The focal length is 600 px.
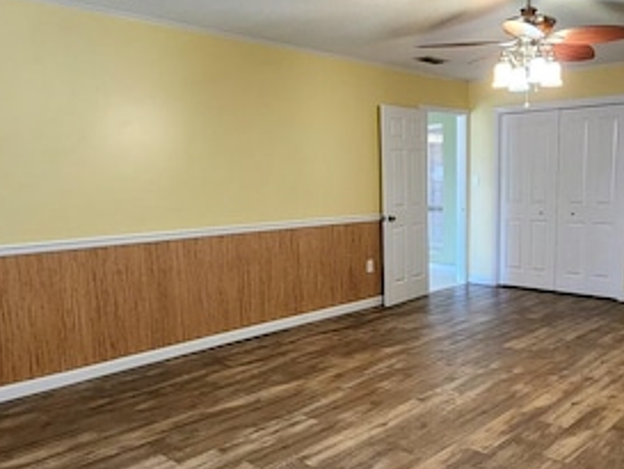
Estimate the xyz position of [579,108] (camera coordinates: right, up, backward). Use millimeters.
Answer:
(2698, 1257, -5720)

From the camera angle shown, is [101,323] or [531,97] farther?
[531,97]

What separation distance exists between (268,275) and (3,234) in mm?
1917

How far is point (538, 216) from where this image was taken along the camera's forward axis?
6.15 meters

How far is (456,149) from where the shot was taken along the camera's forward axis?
6942mm

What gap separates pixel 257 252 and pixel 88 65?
1772 millimetres

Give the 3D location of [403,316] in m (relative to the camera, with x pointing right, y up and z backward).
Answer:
(0.88, -0.77, -5.43)

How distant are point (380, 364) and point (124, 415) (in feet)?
5.31

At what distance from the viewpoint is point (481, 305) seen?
5.68 m

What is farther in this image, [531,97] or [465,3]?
[531,97]

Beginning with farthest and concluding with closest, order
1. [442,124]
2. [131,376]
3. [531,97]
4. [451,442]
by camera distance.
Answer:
[442,124], [531,97], [131,376], [451,442]

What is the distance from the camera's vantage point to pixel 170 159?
14.7ft

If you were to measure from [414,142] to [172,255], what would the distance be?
281cm

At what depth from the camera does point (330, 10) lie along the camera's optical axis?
3.95 meters

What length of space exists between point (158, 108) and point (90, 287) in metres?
1.29

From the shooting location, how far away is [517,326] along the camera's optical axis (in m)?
4.84

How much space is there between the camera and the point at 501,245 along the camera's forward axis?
651 cm

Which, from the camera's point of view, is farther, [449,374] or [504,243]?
[504,243]

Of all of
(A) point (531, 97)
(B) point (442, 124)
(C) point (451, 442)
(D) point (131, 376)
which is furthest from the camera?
(B) point (442, 124)

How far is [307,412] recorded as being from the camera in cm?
334

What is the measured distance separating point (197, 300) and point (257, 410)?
4.67 feet

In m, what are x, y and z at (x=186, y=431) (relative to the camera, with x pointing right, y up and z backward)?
(-0.63, -1.04, -3.22)

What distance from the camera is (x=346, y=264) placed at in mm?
5631
